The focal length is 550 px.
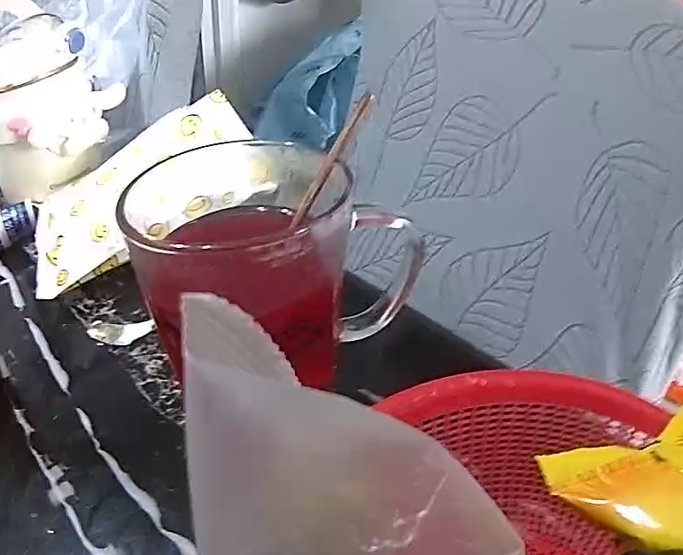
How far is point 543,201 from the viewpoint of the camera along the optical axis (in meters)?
0.45

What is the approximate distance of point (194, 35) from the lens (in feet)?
1.66

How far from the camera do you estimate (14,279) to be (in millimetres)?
343

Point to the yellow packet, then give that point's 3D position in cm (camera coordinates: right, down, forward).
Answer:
(678, 487), at (7.9, 4.6, 10.3)

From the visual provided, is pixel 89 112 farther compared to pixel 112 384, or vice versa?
pixel 89 112

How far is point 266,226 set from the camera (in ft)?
0.76

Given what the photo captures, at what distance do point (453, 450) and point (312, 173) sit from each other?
0.12 metres

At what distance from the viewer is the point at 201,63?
1816mm

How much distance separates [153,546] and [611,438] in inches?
7.24

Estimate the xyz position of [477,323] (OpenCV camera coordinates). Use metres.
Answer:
(0.126, 0.041, 0.497)

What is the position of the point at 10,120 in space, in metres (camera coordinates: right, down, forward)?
(-0.249, -0.130, 0.347)

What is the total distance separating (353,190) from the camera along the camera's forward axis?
0.19m

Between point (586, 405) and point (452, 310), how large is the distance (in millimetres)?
335

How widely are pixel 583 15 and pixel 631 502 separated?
1.535 ft

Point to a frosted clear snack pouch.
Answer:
(350,540)

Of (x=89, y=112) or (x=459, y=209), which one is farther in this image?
(x=459, y=209)

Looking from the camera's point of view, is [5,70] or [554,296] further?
[554,296]

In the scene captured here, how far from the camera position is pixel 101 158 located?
42.1 centimetres

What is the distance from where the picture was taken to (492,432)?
18.6 centimetres
